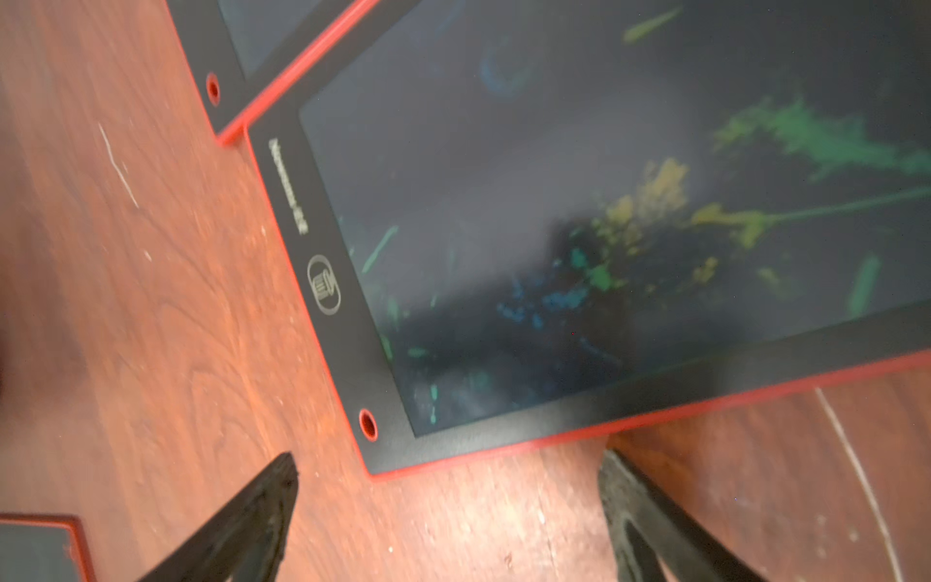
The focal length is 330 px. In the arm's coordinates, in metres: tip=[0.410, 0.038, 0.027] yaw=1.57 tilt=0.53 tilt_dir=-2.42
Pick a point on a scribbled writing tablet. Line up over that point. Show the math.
Scribbled writing tablet: at (554, 202)
Where the gripper would land: (468, 450)
Error right in the image ≈ 0.026 m
Error up in the image ≈ 0.074 m
Image right, in the arm's axes = (cos(yaw), sin(yaw)) = (cos(1.57), sin(1.57)) = (0.001, 1.000)
Image up, in the arm's axes = (-sin(yaw), cos(yaw)) = (-1.000, 0.001)
Move = error right * image right + error up * image up = 0.026 * (0.001, 1.000) + 0.074 * (-1.000, 0.001) = (-0.074, 0.026) m
Target = tip + move = (0.410, 0.038) + (-0.074, 0.026) = (0.336, 0.064) m
Distance to move = sqrt((-0.074)^2 + 0.026^2) = 0.078 m
Lined up before the move (within 0.02 m)? 0.078 >= 0.02, so no
